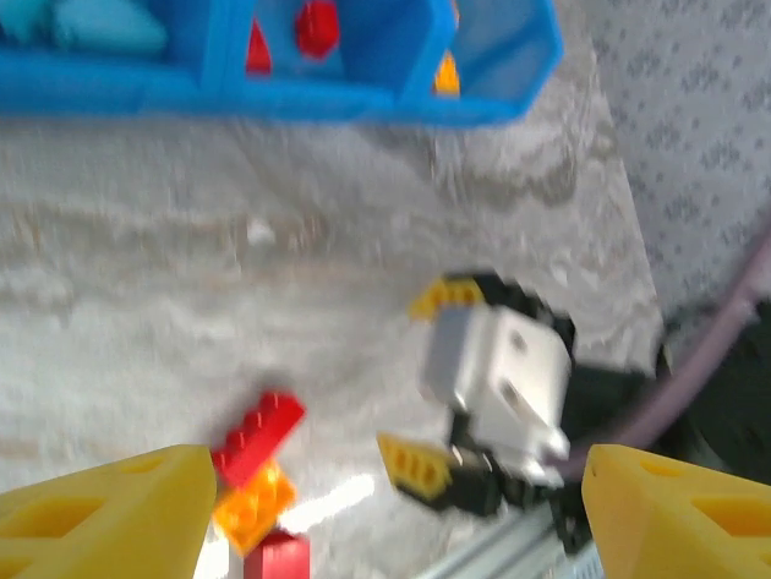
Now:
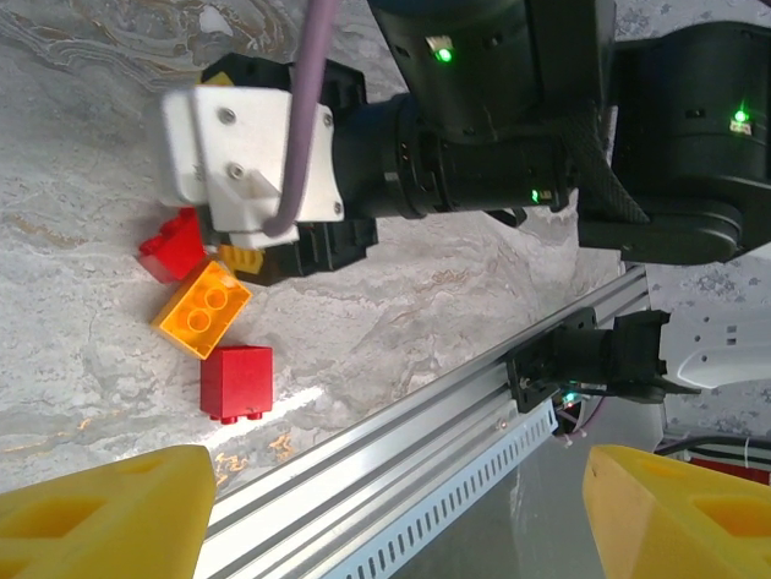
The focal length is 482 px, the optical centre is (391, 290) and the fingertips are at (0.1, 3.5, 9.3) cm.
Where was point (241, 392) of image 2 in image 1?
out of view
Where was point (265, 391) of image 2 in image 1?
[303, 577]
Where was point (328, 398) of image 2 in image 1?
[366, 569]
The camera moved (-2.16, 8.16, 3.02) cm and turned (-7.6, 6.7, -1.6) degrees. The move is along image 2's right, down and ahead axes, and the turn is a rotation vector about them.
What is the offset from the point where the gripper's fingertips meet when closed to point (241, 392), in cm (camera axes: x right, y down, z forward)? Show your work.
In image 1: out of view, so can't triangulate
Depth ≈ 27.4 cm
Right of the camera = (x − centre x) × depth / focal length = (241 − 391) × 27.4 / 482 = -8.5 cm
Down from the camera = (y − centre y) × depth / focal length = (392 − 290) × 27.4 / 482 = 5.8 cm
From the fingertips = (right, down, depth) − fingertips = (-8.5, 5.8, 27.4) − (0.1, 3.5, 9.3) = (-8.6, 2.3, 18.1) cm
Between the fingers? no
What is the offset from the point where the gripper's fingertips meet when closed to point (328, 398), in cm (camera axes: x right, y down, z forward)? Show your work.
In image 1: (366, 569)
Lens distortion: small
With the camera's turn undone = (366, 569) rotated by (7.6, -6.7, 1.6) degrees = (306, 491)
Parallax in y = 491 − 398 = 93 px
Pixels from centre = 491 − 290 = 201 px
Depth = (focal length × move down − pixels from centre × move ahead) / parallax = (482 × 8.16 − 201 × 3.02) / 93 = (3933.12 − 607.02) / 93 = 3326.1 / 93 = 35.8 cm
Right of the camera = (x − centre x) × depth / focal length = (328 − 391) × 35.8 / 482 = -4.7 cm
Down from the camera = (y − centre y) × depth / focal length = (398 − 290) × 35.8 / 482 = 8.0 cm
From the fingertips = (right, down, depth) − fingertips = (-4.7, 8.0, 35.8) − (0.1, 3.5, 9.3) = (-4.8, 4.5, 26.5) cm
Between the fingers? no
